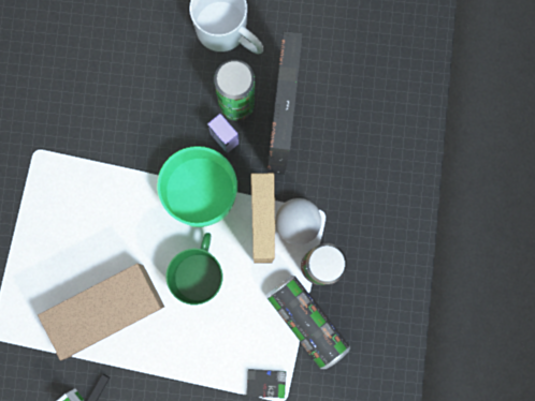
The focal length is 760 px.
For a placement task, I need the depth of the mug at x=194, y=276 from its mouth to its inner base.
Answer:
2.7 inches
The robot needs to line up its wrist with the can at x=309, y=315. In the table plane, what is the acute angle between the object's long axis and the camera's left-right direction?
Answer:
52 degrees
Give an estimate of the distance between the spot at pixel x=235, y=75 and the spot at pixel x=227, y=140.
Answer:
3.8 inches
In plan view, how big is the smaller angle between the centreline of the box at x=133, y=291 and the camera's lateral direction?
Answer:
28 degrees
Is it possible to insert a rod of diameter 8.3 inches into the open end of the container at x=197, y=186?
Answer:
No
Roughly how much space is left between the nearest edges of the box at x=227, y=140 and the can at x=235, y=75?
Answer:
0.5 inches
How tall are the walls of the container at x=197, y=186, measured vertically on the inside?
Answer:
2.2 inches
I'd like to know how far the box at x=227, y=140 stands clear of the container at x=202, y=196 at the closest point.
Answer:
0.6 inches
